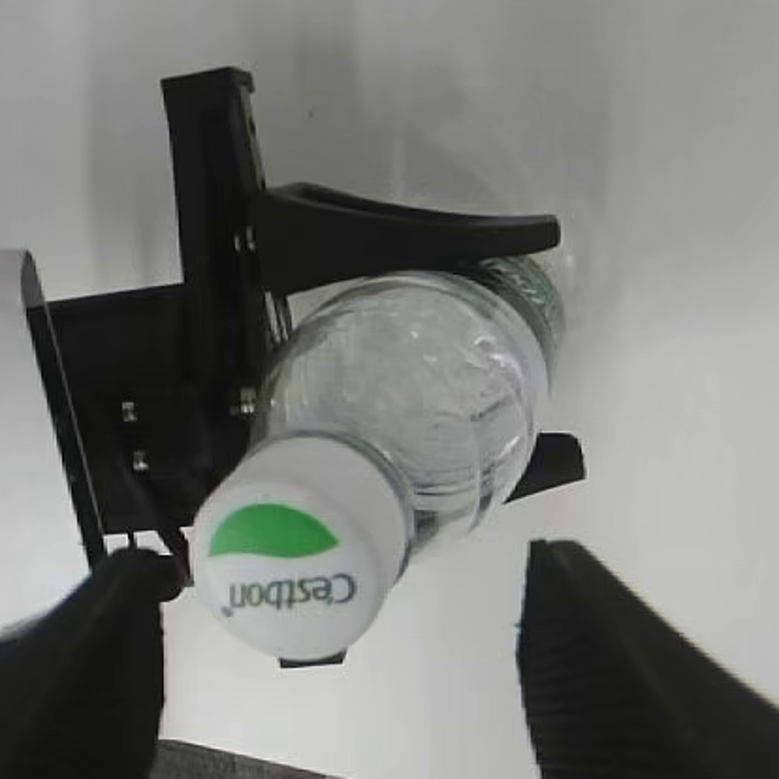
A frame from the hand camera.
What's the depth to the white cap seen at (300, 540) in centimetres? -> 13.7
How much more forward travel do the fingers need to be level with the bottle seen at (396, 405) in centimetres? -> 7.0
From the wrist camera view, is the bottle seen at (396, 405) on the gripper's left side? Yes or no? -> no
